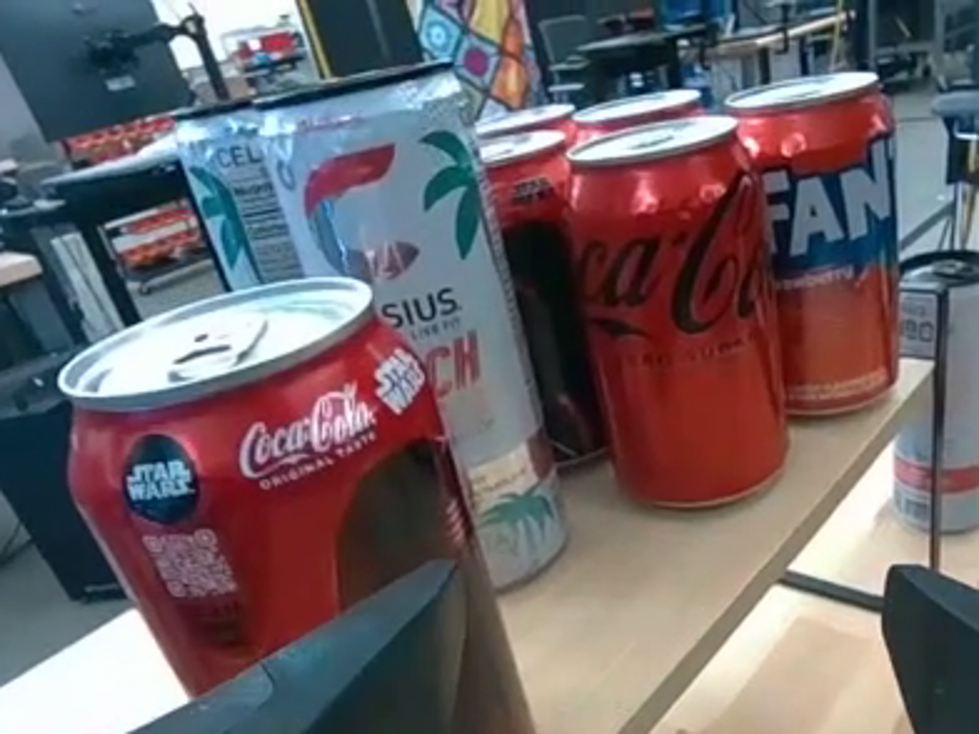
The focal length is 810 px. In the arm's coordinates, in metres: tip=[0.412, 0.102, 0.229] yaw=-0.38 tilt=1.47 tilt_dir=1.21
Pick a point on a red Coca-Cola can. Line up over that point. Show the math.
Red Coca-Cola can: pixel (283, 540)
Where the gripper would land: below the image
Gap right in the image ≈ -0.061 m
Gap up in the image ≈ 0.020 m
Image right, in the arm's axes = (cos(yaw), sin(yaw)) = (cos(-0.38), sin(-0.38)) = (0.929, -0.371)
Image up, in the arm's axes = (-sin(yaw), cos(yaw)) = (0.371, 0.929)
Move = gap right × image right + gap up × image up = -0.061 × (0.929, -0.371) + 0.020 × (0.371, 0.929) = (-0.049, 0.041) m
New position = tip + move = (0.412, 0.102) + (-0.049, 0.041) = (0.363, 0.143) m
Length of the move = √((-0.049)² + 0.041²) = 0.064 m
Lined up already (within 0.02 m)? 0.064 ≥ 0.02, so no
